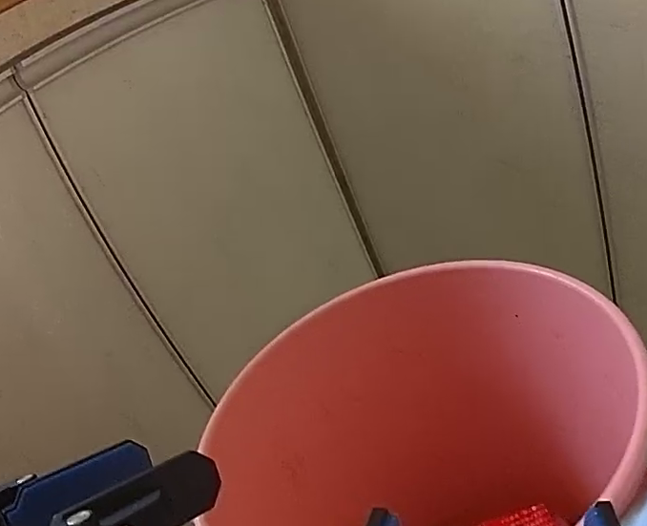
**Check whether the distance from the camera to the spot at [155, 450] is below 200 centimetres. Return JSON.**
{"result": true}

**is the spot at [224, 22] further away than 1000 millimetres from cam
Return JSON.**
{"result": false}

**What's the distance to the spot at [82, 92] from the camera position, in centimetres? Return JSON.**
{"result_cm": 57.4}

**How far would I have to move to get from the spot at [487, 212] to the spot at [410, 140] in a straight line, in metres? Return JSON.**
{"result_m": 0.143}

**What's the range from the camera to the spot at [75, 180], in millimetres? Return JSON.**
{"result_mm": 576}

